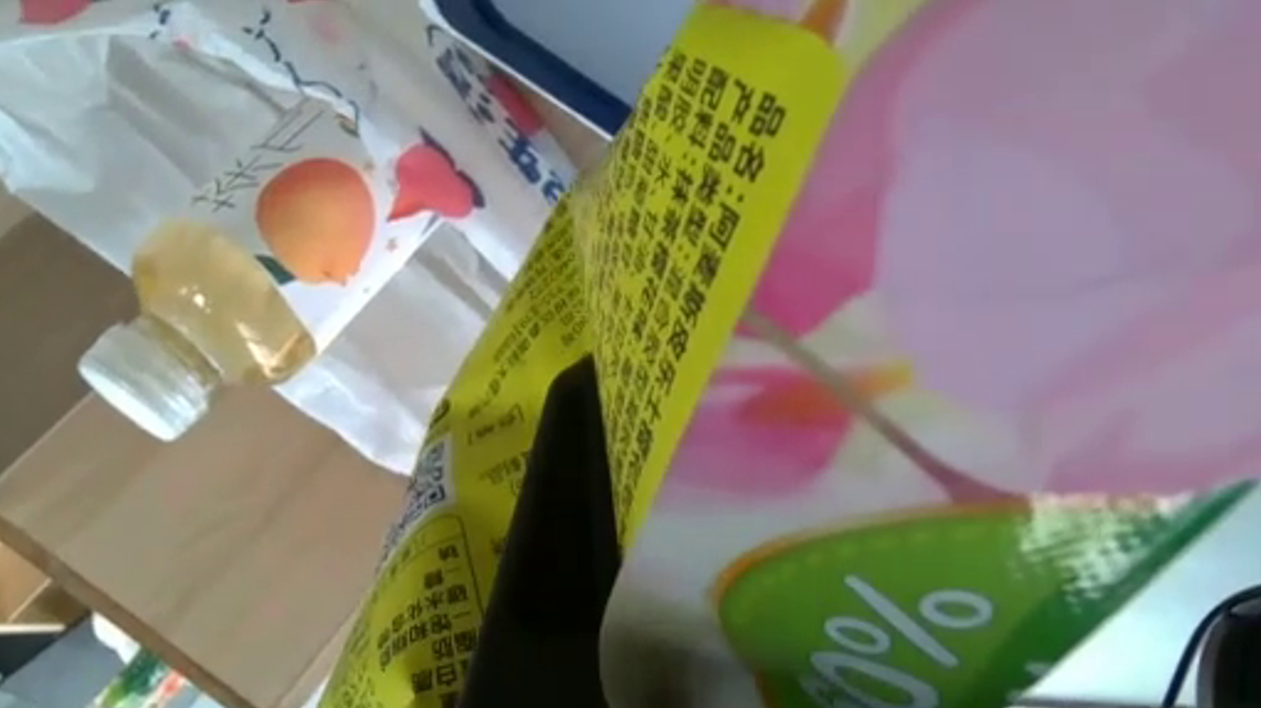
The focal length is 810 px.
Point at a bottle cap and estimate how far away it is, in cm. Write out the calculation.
Location: (139, 373)
Opposite edges: (121, 410), (172, 350)
Apparent span = √((172 − 121)² + (410 − 350)²) = 79 px
Real span ≈ 2.7 cm
Depth = focal length × real span / apparent span = 810 × 2.7 / 79 = 27.7 cm
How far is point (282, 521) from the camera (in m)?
0.745
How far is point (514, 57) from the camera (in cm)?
22.1
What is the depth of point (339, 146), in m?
0.286
